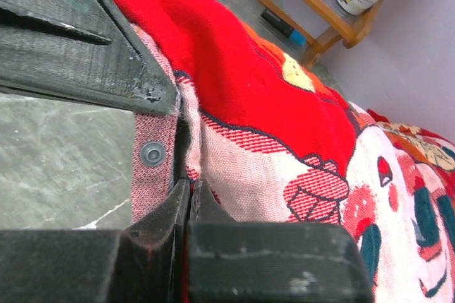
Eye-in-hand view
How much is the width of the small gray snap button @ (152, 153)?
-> 10 mm.
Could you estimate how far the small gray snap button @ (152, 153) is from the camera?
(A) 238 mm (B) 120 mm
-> (B) 120 mm
